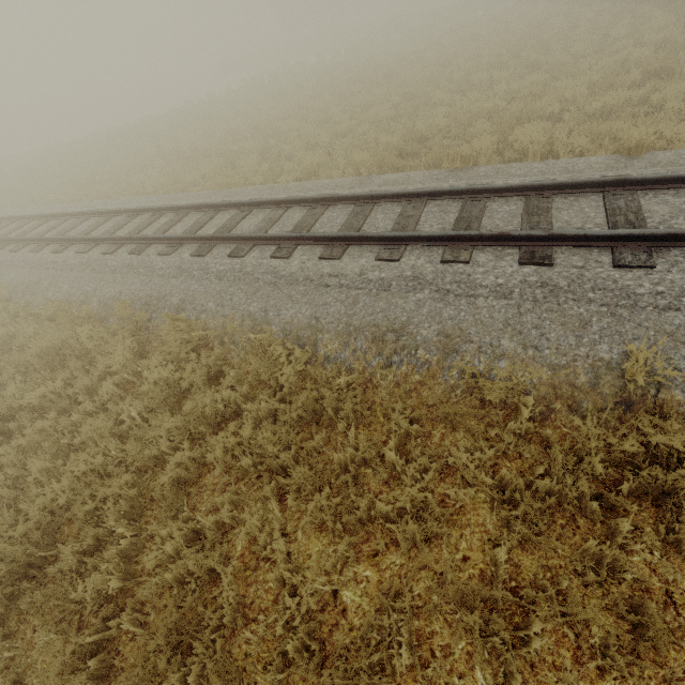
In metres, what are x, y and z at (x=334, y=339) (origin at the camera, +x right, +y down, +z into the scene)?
(-0.12, -0.04, 5.09)

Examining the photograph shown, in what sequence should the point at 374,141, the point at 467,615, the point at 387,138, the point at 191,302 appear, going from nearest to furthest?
the point at 467,615, the point at 191,302, the point at 387,138, the point at 374,141

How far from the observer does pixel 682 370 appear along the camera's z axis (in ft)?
11.4

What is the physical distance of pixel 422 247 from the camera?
5688mm

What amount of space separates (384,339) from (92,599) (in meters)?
4.43

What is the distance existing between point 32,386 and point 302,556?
19.1 ft

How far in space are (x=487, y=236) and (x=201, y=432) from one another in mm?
5157

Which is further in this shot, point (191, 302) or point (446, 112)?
point (446, 112)

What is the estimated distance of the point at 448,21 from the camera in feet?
79.6

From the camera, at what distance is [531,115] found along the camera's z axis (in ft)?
30.2

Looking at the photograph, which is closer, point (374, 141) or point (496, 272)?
point (496, 272)

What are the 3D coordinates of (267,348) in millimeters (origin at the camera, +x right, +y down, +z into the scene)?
(-1168, 91, 5301)

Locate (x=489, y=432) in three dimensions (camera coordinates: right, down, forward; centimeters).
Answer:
(166, 102, 386)

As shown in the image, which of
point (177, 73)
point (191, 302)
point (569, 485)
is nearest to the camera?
point (569, 485)

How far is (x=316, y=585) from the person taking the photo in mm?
2859

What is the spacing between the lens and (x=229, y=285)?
6.63m

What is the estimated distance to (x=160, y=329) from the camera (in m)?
6.67

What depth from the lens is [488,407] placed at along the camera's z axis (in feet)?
13.6

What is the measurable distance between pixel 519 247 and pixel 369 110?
11.8 m

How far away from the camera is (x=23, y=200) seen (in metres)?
16.7

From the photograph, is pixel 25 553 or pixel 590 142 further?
pixel 590 142

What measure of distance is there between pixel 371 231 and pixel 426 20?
109ft
